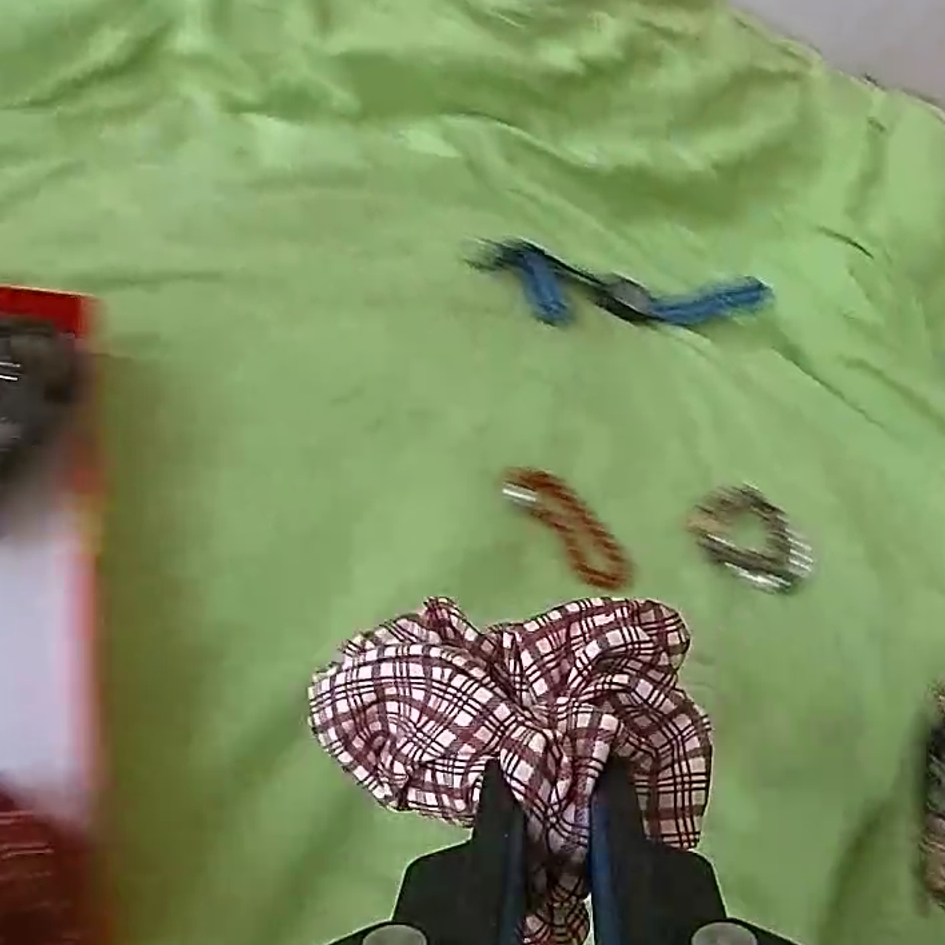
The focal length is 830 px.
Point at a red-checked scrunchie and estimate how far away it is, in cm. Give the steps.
Position in the image: (514, 714)
Edge pixels: (440, 820), (666, 606)
Apparent size = √((666 − 440)² + (820 − 606)²) = 311 px
Physical size ≈ 5.2 cm
Depth = focal length × physical size ÷ apparent size = 830 × 5.2 ÷ 311 = 13.9 cm
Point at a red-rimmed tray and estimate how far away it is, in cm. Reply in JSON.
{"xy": [87, 534], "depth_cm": 23.6}
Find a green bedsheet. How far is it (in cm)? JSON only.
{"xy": [247, 120], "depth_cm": 46.4}
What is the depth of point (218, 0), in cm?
42.5
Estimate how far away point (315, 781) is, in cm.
25.5
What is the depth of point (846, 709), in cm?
39.6
